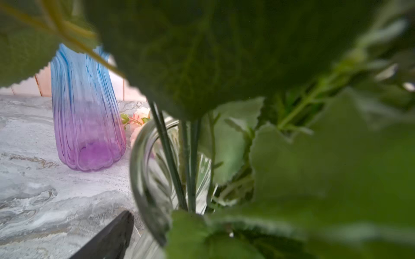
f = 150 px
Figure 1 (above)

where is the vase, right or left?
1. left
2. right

1. left

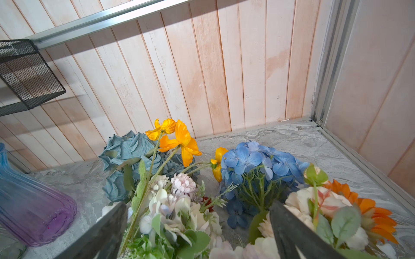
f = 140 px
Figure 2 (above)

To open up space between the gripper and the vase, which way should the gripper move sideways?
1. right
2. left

1. right

